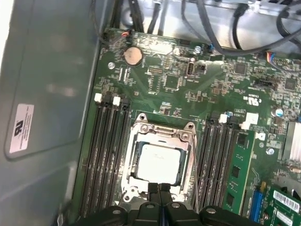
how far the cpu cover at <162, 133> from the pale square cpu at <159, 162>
approximately 3.2 centimeters

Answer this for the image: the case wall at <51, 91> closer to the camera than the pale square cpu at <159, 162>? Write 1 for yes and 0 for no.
1

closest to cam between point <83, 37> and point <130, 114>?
point <83, 37>

